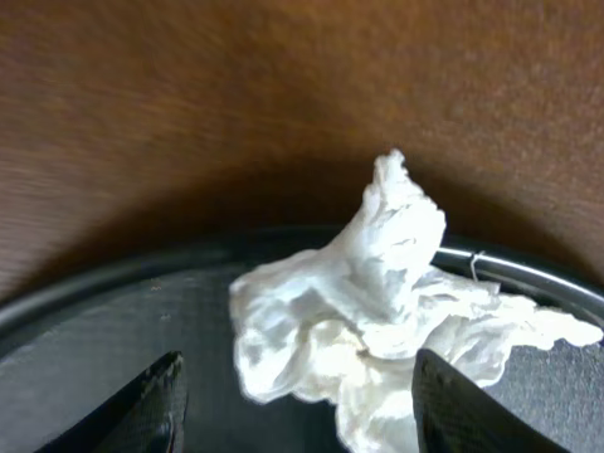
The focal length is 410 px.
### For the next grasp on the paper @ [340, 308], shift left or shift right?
right

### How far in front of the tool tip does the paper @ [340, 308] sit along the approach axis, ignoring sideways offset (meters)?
0.014 meters

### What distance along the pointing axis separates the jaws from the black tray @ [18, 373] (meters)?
0.026 meters

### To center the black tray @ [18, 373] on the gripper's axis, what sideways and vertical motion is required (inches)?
3.6 inches left, then 1.1 inches down

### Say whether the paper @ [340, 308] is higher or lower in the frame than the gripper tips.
higher

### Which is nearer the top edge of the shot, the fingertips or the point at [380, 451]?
the fingertips

